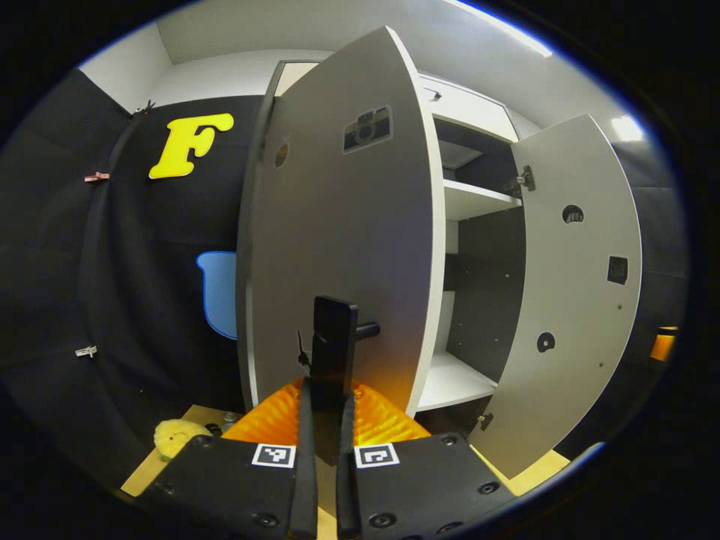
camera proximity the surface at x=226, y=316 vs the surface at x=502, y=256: the surface at x=502, y=256
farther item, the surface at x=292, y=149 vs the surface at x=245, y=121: the surface at x=245, y=121
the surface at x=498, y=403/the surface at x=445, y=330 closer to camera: the surface at x=498, y=403
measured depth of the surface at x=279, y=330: 242 millimetres
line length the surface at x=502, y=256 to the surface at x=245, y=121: 940 millimetres
